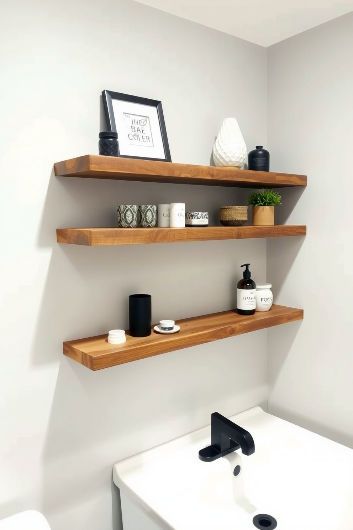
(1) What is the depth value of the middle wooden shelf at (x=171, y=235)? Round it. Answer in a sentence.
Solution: In camera coordinates, the middle wooden shelf at (x=171, y=235) has a depth of 6 feet.
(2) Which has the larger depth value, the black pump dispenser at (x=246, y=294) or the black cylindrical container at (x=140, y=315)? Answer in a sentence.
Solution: Measured from the camera, the farther of the black pump dispenser at (x=246, y=294) and the black cylindrical container at (x=140, y=315) is the black pump dispenser.
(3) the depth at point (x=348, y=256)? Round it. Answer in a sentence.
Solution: The depth at point (x=348, y=256) is 7 feet.
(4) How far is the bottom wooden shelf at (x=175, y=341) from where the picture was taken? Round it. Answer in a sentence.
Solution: The distance between the camera and the bottom wooden shelf at (x=175, y=341) comes out to 6 feet.
